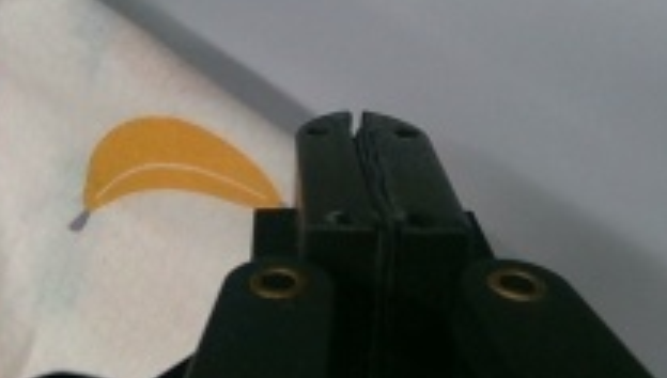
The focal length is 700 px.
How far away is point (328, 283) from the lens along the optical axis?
0.07 metres

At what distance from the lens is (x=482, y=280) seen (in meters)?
0.07

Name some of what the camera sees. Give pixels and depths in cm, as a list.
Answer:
- cloth (4,229): 13.6 cm

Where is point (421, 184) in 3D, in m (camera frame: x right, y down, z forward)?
(0.010, -0.001, 0.083)

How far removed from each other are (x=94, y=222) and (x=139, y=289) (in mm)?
21

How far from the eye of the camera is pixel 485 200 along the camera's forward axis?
0.483ft

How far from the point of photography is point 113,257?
125 millimetres

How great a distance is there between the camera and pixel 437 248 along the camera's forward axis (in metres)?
0.08

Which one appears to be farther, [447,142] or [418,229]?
[447,142]

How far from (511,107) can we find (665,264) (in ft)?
0.14

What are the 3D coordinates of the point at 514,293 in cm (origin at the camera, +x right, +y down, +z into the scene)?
(1.8, 1.0, 7.2)

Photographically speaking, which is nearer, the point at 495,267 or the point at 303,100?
the point at 495,267

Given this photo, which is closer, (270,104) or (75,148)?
(75,148)

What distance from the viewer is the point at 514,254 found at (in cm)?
14.1

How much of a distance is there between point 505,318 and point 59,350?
88 mm

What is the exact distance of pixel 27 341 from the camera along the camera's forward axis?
0.13 meters

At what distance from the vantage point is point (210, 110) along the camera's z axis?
5.00 inches
